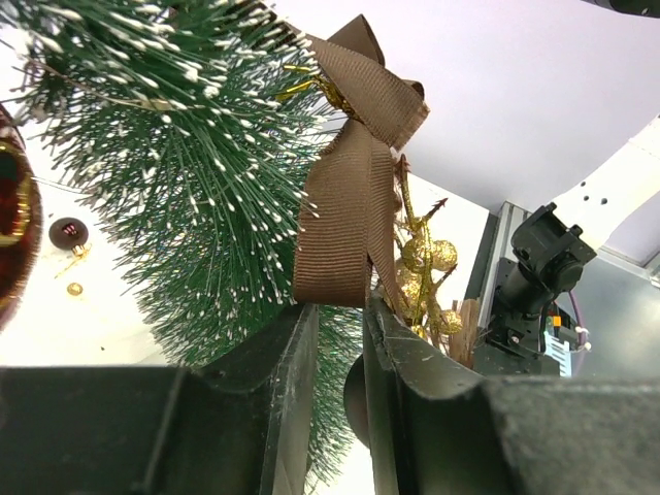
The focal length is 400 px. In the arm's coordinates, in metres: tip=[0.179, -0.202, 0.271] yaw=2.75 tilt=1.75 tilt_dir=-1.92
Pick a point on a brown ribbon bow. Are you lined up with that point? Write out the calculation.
Brown ribbon bow: pixel (347, 221)
Going straight down, the gripper lands at: (337, 299)
Offset right in the image ≈ -0.005 m (measured parallel to the ground, though from here the point appears right of the landing spot)
Offset up in the image ≈ -0.001 m
Image right, in the arm's axes = (cos(yaw), sin(yaw)) = (cos(2.75), sin(2.75)) = (-0.924, 0.382)
Image up, in the arm's axes = (-sin(yaw), cos(yaw)) = (-0.382, -0.924)
Move = offset right * image right + offset up * image up = -0.005 * (-0.924, 0.382) + (-0.001) * (-0.382, -0.924) = (0.005, -0.001) m
New position = tip + move = (0.179, -0.202) + (0.005, -0.001) = (0.184, -0.203) m
Length of the move = sqrt(0.005^2 + (-0.001)^2) = 0.005 m
Lined up (within 0.02 m)? 0.005 < 0.02, so yes
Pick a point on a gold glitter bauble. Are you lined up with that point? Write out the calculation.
Gold glitter bauble: pixel (74, 288)
Going straight down, the gripper lands at: (337, 299)
Offset right in the image ≈ -0.227 m
Offset up in the image ≈ 0.190 m
Image right, in the arm's axes = (cos(yaw), sin(yaw)) = (cos(2.75), sin(2.75)) = (-0.924, 0.382)
Image up, in the arm's axes = (-sin(yaw), cos(yaw)) = (-0.382, -0.924)
Move = offset right * image right + offset up * image up = -0.227 * (-0.924, 0.382) + 0.190 * (-0.382, -0.924) = (0.137, -0.262) m
New position = tip + move = (0.179, -0.202) + (0.137, -0.262) = (0.316, -0.464) m
Length of the move = sqrt(0.137^2 + (-0.262)^2) = 0.296 m
Lined up (within 0.02 m)? 0.296 >= 0.02, so no
